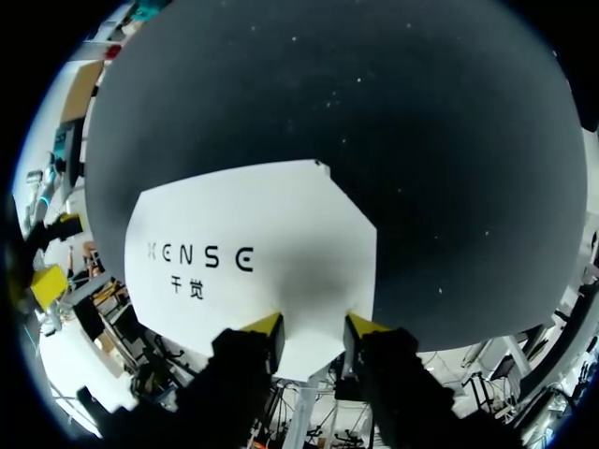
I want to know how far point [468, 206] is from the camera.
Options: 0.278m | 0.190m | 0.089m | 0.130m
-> 0.130m
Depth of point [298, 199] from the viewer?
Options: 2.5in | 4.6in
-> 4.6in
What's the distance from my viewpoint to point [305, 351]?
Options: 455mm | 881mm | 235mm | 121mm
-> 121mm
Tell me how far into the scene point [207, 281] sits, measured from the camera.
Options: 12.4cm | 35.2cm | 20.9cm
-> 12.4cm
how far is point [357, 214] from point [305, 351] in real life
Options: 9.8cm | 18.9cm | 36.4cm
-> 9.8cm
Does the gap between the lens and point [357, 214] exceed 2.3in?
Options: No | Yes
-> Yes
